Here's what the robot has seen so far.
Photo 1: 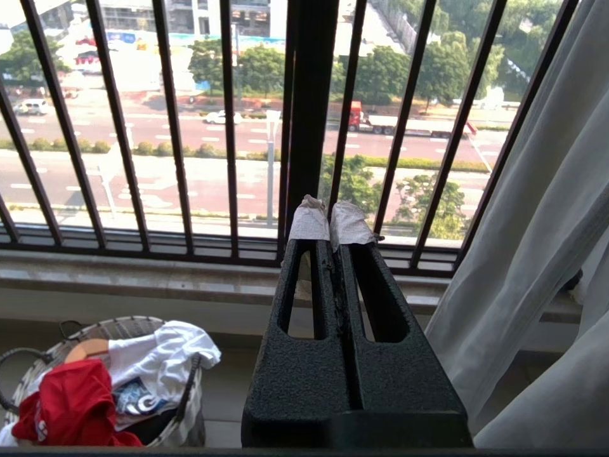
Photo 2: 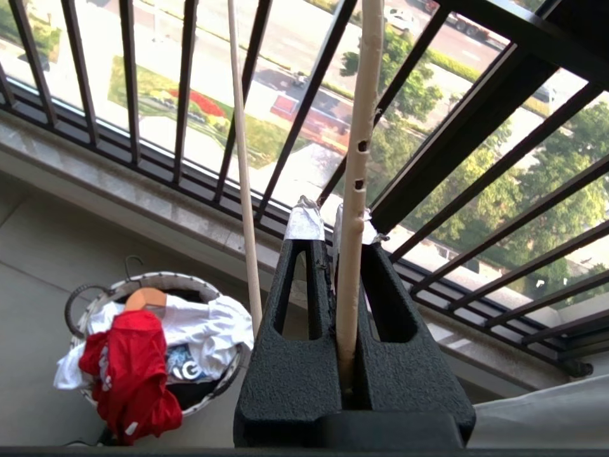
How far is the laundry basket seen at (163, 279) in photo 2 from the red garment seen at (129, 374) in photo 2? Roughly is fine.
Approx. 0.26 metres
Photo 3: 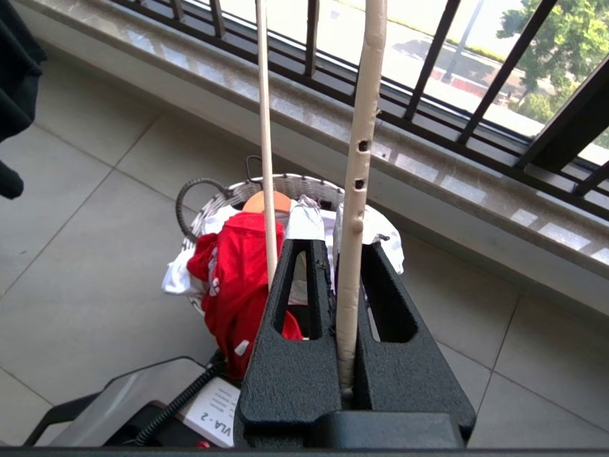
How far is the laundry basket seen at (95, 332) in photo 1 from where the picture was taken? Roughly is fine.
Approx. 0.95 metres
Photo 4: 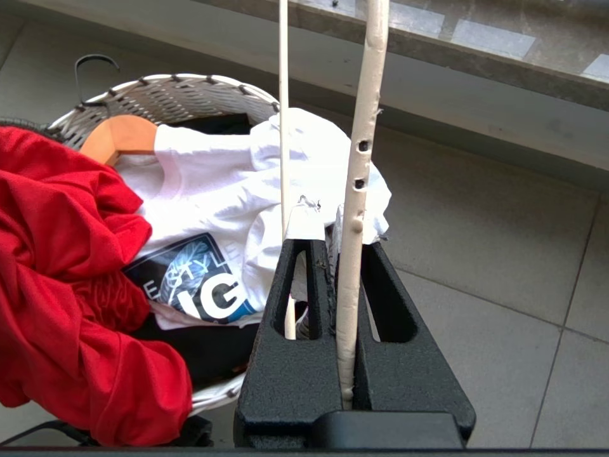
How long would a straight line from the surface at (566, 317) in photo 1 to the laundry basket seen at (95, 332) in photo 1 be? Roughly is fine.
Approx. 1.25 metres
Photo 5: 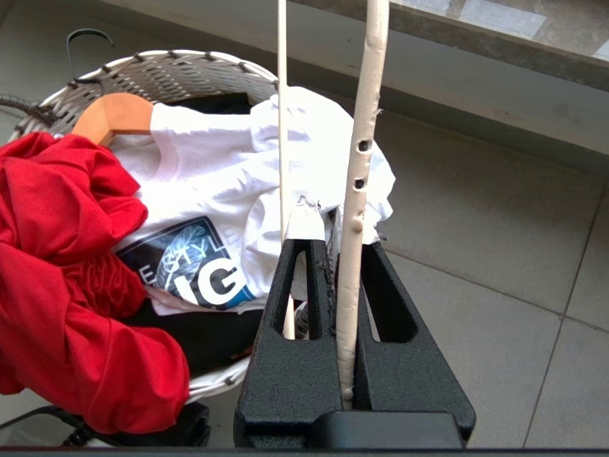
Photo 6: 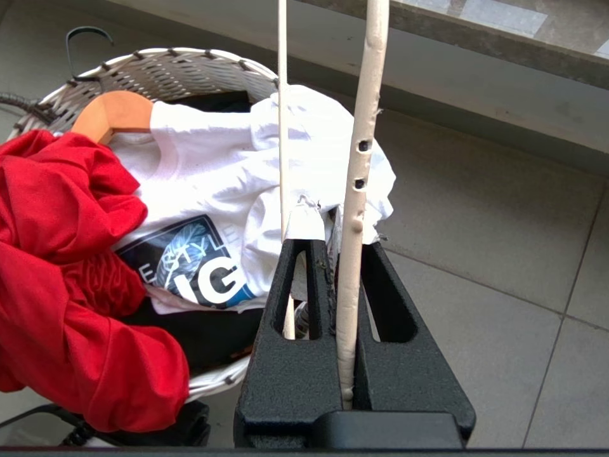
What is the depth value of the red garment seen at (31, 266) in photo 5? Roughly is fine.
Approx. 0.31 metres
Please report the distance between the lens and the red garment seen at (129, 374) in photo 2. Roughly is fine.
Approx. 0.83 metres
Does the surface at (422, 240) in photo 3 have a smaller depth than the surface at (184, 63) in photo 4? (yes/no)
No
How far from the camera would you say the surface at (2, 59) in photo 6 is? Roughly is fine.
Approx. 0.82 metres
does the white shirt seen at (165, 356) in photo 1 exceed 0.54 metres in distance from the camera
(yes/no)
Yes
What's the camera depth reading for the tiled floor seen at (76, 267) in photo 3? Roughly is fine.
Approx. 1.11 metres
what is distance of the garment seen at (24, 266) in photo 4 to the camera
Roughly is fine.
Approx. 0.33 metres
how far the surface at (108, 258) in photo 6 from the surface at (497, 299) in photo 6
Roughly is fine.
Approx. 0.58 metres
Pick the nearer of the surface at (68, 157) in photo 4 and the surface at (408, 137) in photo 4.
The surface at (68, 157) in photo 4
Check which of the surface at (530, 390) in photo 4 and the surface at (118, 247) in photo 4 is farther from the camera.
The surface at (530, 390) in photo 4
